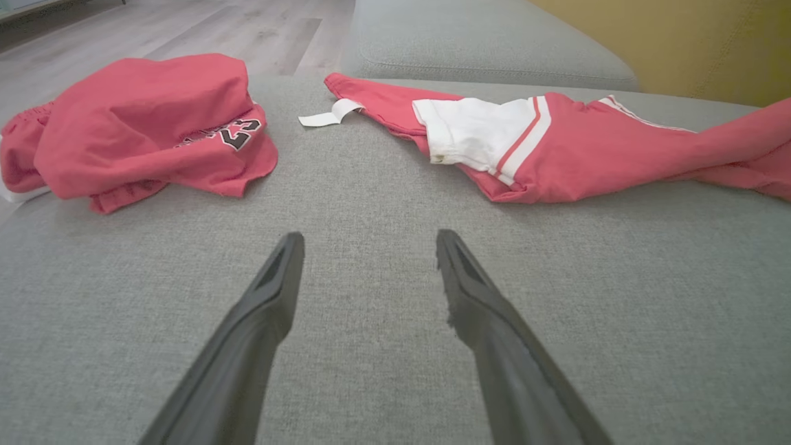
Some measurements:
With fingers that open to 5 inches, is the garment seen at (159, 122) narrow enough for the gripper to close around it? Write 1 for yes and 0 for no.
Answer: 0
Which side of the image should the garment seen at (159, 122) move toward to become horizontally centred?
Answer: right
